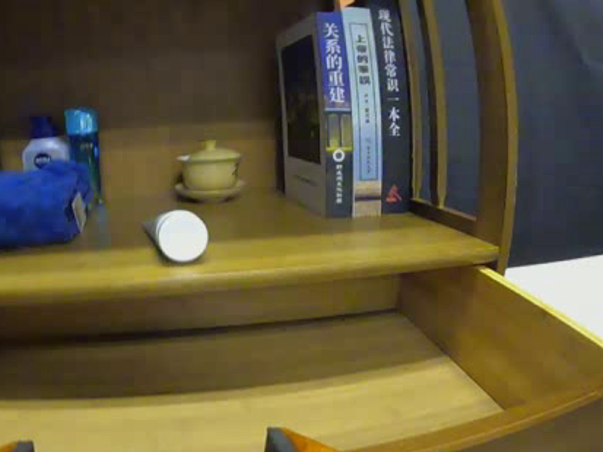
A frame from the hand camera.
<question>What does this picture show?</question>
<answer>A wooden shelf holds books, a lidded cup on a saucer, bottles, a rolled blue cloth and a white container, with an open, empty-looking drawer below.</answer>
<question>how much further is the cabinet seen at column 149, row 85 than the white tube seen at column 177, row 236 from the cam
Report lengths in cm. Round it. Tell me briefly.</question>
<answer>It's 27 cm deeper.</answer>
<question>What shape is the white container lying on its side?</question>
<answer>It is cylindrical, with a round end.</answer>
<question>Say how much deeper the point at column 216, row 232 sits than the drawer seen at column 193, row 420. Report lengths in cm. Round it. Tell me briefly.</question>
<answer>The point at column 216, row 232 is farther by 10 cm.</answer>
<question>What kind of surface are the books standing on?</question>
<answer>They are standing on a wooden shelf.</answer>
